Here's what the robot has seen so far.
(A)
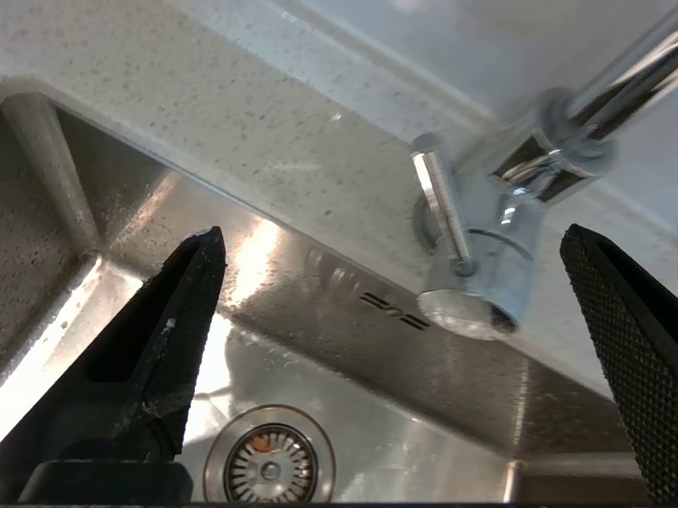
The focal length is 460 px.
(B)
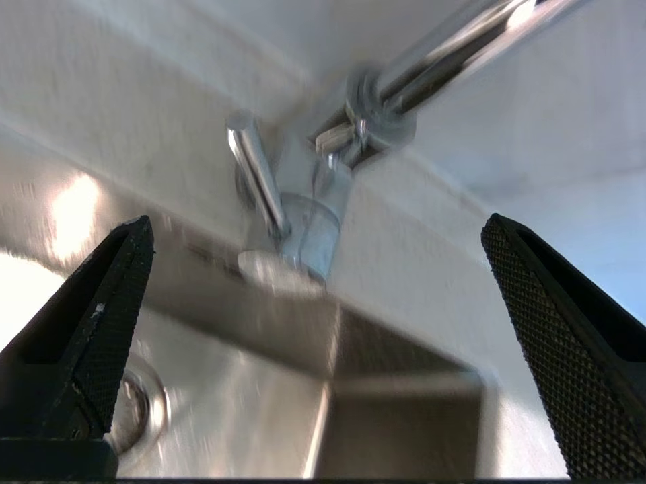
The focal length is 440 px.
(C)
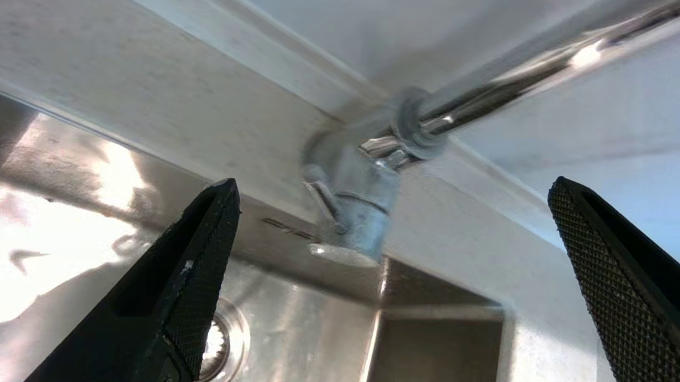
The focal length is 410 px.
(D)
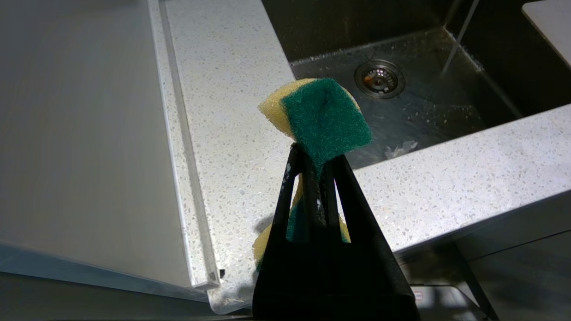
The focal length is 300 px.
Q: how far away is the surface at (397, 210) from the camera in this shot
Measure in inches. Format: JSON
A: {"result_in": 12.1}
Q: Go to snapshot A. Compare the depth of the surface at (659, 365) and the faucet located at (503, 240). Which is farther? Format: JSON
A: {"result": "faucet located at (503, 240)"}
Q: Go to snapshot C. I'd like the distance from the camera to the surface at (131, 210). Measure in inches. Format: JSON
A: {"result_in": 15.4}
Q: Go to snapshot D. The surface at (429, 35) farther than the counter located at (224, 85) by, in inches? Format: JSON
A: {"result_in": 14.1}
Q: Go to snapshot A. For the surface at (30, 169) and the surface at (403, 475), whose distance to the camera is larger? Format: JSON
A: {"result": "surface at (403, 475)"}
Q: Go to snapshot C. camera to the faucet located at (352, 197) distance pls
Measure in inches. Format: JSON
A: {"result_in": 9.6}
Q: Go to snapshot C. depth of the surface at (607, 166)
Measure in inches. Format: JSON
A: {"result_in": 11.8}
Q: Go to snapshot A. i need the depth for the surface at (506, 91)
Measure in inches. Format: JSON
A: {"result_in": 10.3}
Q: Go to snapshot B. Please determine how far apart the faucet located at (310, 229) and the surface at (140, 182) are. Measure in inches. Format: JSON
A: {"result_in": 4.0}
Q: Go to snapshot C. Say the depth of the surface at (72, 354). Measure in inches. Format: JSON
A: {"result_in": 2.7}
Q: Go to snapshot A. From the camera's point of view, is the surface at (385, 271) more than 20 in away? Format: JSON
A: {"result": false}
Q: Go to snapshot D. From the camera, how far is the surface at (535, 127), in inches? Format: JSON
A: {"result_in": 14.2}
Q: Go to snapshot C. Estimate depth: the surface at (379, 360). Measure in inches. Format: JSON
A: {"result_in": 20.2}
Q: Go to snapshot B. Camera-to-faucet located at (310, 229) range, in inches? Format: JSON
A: {"result_in": 7.9}
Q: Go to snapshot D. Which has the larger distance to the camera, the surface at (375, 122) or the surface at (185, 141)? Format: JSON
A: {"result": "surface at (375, 122)"}
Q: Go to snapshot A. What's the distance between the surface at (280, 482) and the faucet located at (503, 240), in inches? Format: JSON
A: {"result_in": 12.4}
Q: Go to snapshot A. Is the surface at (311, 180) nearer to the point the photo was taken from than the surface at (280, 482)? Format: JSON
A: {"result": true}
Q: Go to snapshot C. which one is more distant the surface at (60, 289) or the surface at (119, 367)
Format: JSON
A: {"result": "surface at (60, 289)"}
